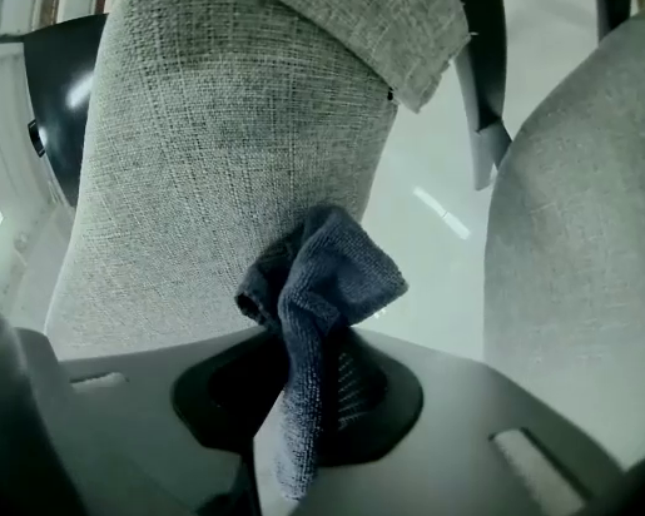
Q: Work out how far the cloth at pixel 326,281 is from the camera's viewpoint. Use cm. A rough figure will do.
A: That's 10 cm.
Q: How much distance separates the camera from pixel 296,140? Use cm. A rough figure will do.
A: Approximately 6 cm.
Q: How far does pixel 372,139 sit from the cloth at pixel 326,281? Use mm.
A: Roughly 72 mm.
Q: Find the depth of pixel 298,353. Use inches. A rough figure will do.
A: The camera is 3 in from pixel 298,353.
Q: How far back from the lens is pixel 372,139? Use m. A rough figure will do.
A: 0.08 m, roughly.
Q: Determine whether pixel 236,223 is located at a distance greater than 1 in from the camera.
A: Yes
